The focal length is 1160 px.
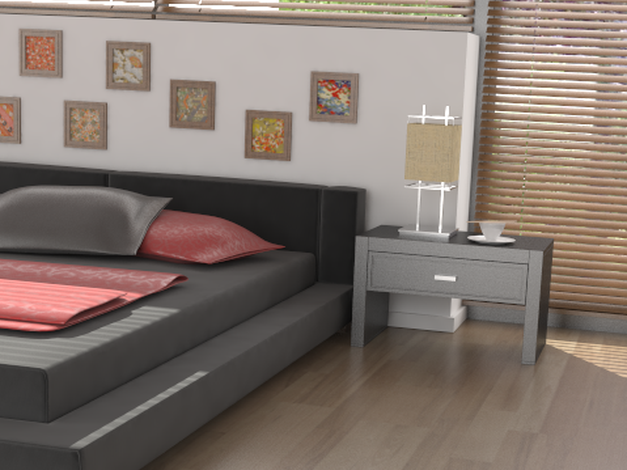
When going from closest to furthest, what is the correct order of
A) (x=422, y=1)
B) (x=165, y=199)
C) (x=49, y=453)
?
(x=49, y=453) < (x=165, y=199) < (x=422, y=1)

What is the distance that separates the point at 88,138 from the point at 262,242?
1149 millimetres

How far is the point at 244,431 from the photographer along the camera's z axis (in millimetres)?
3273

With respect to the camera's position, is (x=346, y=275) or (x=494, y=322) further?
(x=494, y=322)

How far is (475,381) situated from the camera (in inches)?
154

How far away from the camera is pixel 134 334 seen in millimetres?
3094

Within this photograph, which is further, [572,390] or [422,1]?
[422,1]

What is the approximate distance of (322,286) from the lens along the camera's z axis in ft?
15.1

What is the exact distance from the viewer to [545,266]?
14.0 ft

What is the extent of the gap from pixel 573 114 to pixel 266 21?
1.38m

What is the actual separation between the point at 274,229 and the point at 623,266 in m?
1.46

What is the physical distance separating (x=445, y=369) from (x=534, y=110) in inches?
51.4

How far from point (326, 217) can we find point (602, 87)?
4.10 feet

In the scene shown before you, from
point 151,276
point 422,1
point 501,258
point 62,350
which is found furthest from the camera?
point 422,1

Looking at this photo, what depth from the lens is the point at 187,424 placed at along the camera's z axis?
9.93 ft

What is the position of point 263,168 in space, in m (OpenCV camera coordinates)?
(-0.21, -0.28, 4.88)

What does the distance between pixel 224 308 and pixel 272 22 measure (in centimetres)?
179

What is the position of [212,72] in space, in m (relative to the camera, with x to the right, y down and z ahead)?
(-0.42, -0.67, 4.90)

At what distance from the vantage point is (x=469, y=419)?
346 cm

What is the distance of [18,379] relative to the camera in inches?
105

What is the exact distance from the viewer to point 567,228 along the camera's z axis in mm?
4822

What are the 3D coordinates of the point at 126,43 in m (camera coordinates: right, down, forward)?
(-0.78, -0.80, 4.99)

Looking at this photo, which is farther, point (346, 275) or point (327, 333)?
point (346, 275)
